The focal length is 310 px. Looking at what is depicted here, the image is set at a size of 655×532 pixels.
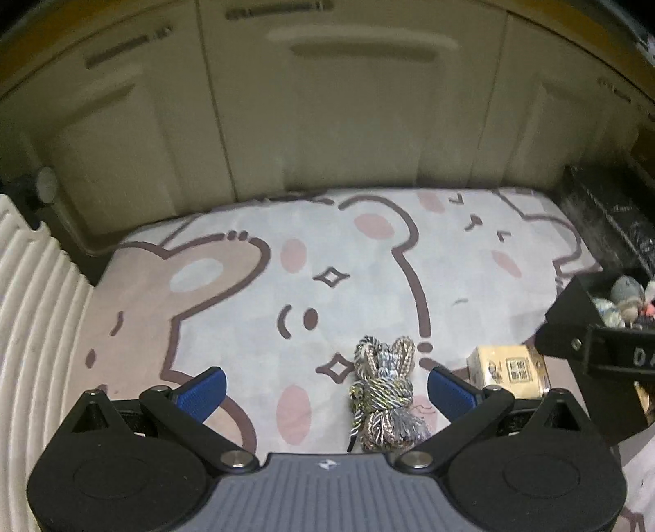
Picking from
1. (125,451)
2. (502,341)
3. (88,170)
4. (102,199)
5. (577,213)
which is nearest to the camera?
(125,451)

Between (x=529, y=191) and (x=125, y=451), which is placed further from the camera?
(x=529, y=191)

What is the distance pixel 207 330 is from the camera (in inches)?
11.19

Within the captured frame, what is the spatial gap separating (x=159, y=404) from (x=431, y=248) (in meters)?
0.327

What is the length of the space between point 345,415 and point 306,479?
18.7cm

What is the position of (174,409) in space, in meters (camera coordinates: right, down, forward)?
(-0.046, 0.033, 0.079)

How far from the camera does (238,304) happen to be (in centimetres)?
30.1

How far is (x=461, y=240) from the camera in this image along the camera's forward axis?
13.84 inches

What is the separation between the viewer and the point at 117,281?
331mm

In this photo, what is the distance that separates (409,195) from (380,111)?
0.124 m

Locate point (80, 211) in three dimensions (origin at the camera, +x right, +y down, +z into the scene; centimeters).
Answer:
(-37.0, -13.2, 33.3)

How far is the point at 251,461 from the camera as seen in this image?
6.1 cm

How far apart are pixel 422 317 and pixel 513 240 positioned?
0.202 m

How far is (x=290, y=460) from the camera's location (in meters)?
0.062

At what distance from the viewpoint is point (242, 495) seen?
1.93 inches

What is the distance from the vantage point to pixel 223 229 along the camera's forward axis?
36.0cm

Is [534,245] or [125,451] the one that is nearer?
[125,451]

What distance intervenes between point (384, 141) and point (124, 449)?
40.3 cm

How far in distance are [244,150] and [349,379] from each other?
29.2 centimetres

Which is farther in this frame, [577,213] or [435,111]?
[577,213]

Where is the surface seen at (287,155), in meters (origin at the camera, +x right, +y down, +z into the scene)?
(-0.049, -0.182, 0.355)

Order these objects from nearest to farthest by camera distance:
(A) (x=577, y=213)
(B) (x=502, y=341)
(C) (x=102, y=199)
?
1. (B) (x=502, y=341)
2. (C) (x=102, y=199)
3. (A) (x=577, y=213)

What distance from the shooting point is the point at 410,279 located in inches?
12.35
